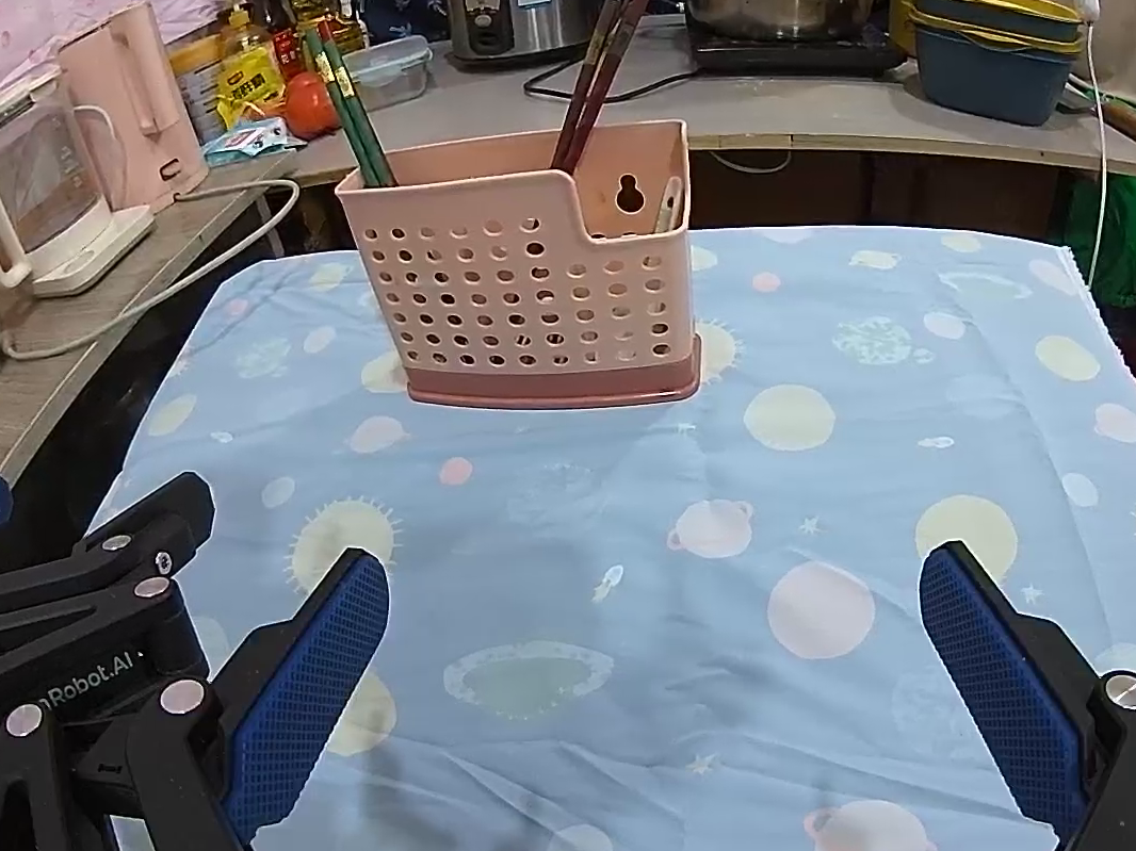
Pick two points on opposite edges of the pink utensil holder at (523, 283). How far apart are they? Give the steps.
Real span ≈ 15.9 cm
Edge pixels: (509, 134), (529, 406)
Span in pixels = √((529 - 509)² + (406 - 134)²) = 273 px
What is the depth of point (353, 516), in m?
0.332
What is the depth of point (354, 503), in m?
0.338
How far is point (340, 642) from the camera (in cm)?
8.2
